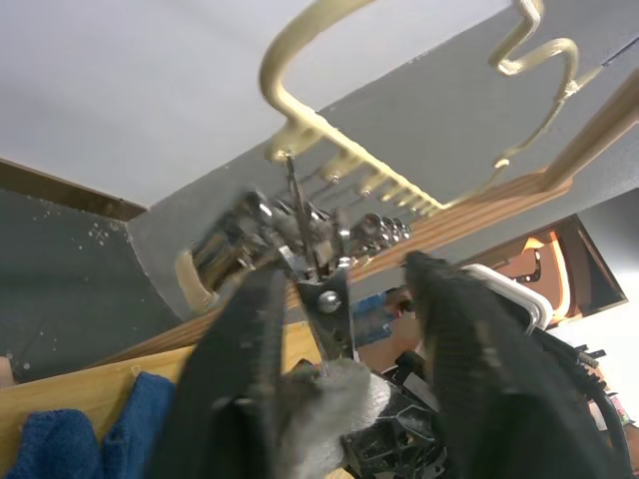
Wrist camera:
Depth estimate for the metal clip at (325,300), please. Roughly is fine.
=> 0.13 m
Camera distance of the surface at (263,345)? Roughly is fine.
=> 0.07 m
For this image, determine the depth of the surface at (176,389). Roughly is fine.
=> 0.06 m
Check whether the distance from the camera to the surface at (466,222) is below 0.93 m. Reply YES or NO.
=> YES
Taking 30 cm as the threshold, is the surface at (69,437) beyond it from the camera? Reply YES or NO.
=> NO
